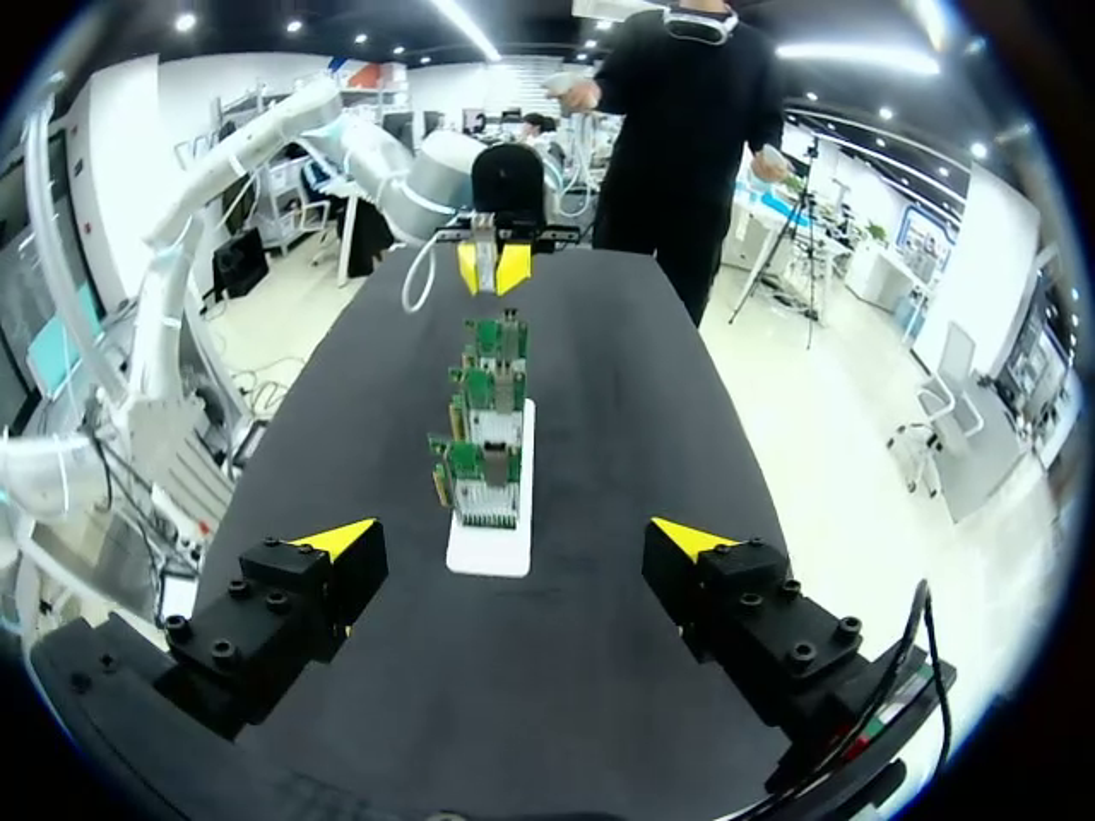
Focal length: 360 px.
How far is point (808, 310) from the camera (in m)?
2.354
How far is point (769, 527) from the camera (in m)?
0.332
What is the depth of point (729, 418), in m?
0.453
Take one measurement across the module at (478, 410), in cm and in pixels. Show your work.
True span ≈ 19.5 cm
Opposite edges: (471, 526), (484, 319)
Span in pixels = √((484 − 471)² + (526 − 319)²) = 207 px
